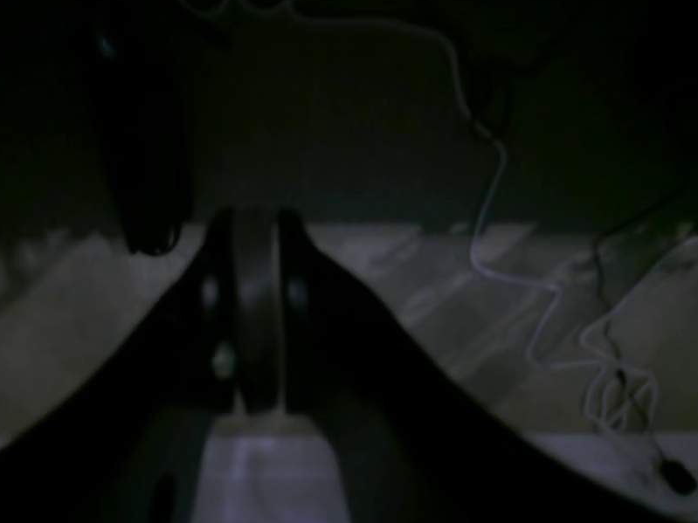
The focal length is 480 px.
Q: between the surface at (655, 438) and the surface at (532, 91) which is further from camera
(A) the surface at (532, 91)
(B) the surface at (655, 438)
A: (B)
Q: between the surface at (583, 407) and the surface at (460, 104) which is further from camera
(A) the surface at (583, 407)
(B) the surface at (460, 104)
A: (A)
Q: between the surface at (438, 63) and the surface at (422, 202) which is further from camera
(A) the surface at (422, 202)
(B) the surface at (438, 63)
A: (A)
